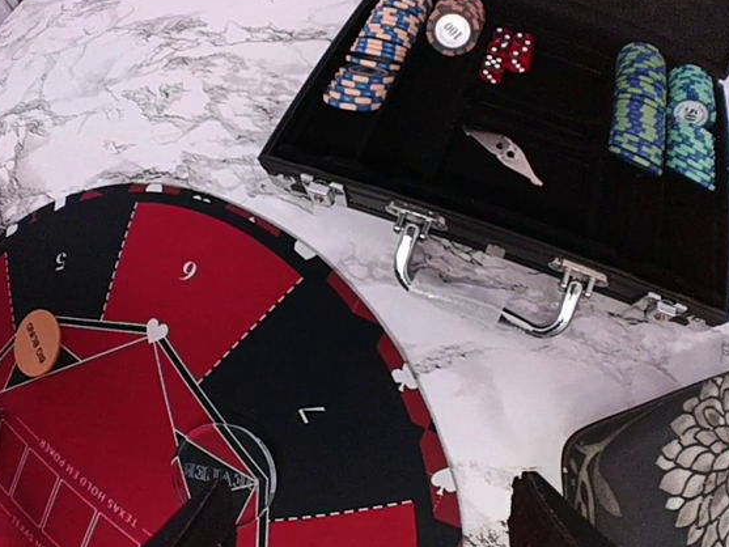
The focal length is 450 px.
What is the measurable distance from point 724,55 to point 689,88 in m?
0.060

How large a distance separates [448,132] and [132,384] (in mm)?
249

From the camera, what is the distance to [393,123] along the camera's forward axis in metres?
0.280

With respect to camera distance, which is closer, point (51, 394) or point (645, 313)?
point (645, 313)

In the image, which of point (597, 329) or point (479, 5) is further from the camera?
point (479, 5)

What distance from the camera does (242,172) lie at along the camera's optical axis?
298mm

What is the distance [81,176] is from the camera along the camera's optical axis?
31.6 cm

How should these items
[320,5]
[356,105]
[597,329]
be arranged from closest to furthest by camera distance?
[597,329]
[356,105]
[320,5]

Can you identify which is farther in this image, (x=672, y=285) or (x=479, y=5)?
(x=479, y=5)

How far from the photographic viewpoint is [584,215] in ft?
0.825

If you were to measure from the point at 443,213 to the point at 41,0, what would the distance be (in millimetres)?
669

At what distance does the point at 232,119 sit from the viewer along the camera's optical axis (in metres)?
0.317

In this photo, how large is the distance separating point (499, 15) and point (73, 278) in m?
0.374

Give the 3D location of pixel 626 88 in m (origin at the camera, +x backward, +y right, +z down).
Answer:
(-0.256, 0.179, -0.127)

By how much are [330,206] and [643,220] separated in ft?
0.639

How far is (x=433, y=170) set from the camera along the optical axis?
25.7cm

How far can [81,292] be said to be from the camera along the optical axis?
0.275 metres

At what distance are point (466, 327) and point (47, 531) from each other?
306 mm

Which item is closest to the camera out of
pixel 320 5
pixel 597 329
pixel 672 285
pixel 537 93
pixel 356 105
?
pixel 672 285

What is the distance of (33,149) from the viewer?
0.337 meters

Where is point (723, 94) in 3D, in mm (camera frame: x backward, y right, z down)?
(-255, 278, -139)

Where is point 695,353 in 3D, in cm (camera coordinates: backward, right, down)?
(-22.6, 20.6, 5.0)

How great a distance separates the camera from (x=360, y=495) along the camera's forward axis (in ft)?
0.714
